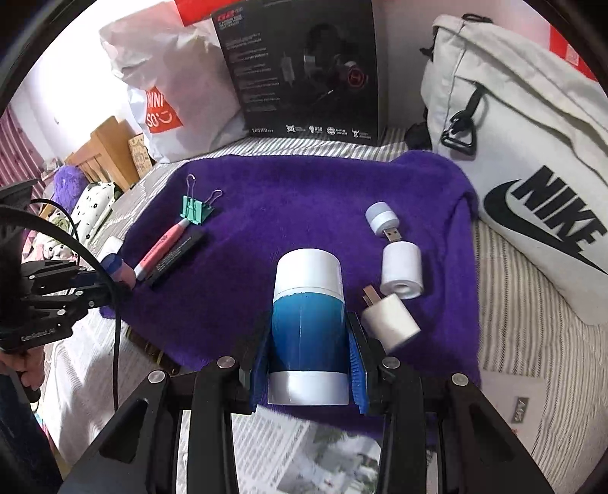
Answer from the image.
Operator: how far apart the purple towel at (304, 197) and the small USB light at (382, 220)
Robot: 9cm
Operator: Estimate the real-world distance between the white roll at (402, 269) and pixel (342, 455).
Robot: 13cm
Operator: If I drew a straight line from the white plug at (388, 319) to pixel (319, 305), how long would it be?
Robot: 5cm
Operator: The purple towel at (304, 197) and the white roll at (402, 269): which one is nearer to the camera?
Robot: the white roll
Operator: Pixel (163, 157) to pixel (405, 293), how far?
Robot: 45cm
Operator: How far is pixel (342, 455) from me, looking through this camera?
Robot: 11cm
